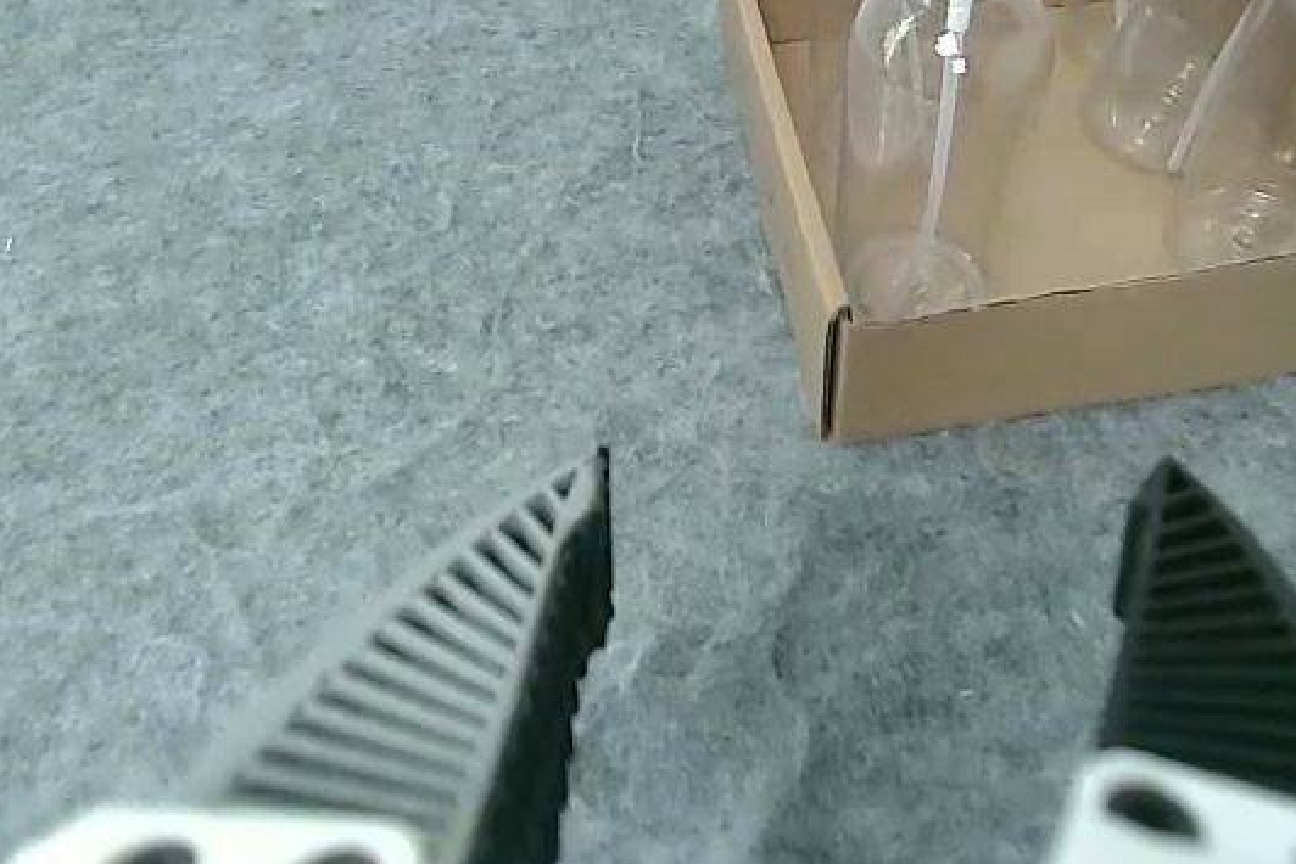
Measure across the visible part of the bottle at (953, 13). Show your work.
True span ≈ 3.7 cm
Edges: (863, 4), (1047, 24)
Span in pixels = √((1047 − 863)² + (24 − 4)²) = 185 px
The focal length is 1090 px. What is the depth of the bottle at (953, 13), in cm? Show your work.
Distance from the camera = focal length × true span / span in pixels = 1090 × 3.7 / 185 = 21.8 cm
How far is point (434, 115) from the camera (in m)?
0.32
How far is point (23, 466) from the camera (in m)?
0.26
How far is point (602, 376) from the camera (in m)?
0.26
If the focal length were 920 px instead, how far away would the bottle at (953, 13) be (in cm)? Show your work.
Distance from the camera = focal length × true span / span in pixels = 920 × 3.7 / 185 = 18.4 cm
